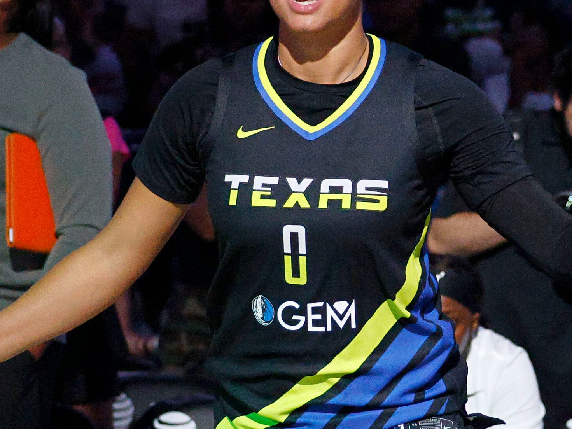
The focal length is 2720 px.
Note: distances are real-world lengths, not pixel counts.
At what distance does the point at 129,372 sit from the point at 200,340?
0.54 m

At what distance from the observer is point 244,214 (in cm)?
586

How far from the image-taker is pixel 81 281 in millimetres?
6314

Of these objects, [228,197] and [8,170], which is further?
[8,170]

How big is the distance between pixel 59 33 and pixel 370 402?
6.03 m

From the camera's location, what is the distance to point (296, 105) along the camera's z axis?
5980mm

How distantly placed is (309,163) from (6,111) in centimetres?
229

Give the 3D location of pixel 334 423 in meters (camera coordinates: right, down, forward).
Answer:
(0.10, 0.45, 5.81)

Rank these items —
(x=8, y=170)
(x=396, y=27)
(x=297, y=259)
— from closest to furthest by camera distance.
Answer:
(x=297, y=259), (x=8, y=170), (x=396, y=27)

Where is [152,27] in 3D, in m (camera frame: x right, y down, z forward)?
(-0.76, -1.07, 15.54)

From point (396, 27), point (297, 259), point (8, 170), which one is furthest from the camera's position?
point (396, 27)

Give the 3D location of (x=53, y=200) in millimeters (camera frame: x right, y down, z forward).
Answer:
(-686, -42, 8031)

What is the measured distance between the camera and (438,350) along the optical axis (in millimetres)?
5966

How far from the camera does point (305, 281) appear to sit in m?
5.80

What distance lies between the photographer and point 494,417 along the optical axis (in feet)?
24.0

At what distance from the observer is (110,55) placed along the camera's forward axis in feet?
48.8

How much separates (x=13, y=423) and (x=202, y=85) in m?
2.08

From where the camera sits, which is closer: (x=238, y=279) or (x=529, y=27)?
(x=238, y=279)

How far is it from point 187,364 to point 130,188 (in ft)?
16.9

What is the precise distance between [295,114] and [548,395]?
4.15 metres

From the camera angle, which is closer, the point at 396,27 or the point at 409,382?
the point at 409,382

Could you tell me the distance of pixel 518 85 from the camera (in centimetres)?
1394

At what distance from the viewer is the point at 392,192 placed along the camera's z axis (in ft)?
19.0
